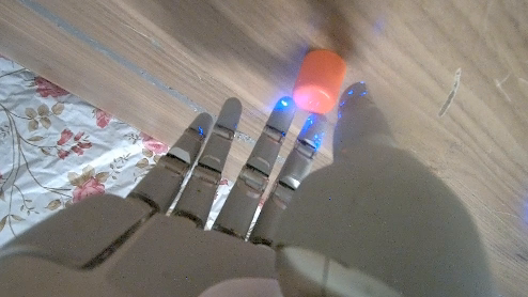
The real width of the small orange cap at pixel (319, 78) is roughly 2 cm.
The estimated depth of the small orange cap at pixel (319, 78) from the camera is 13 cm.
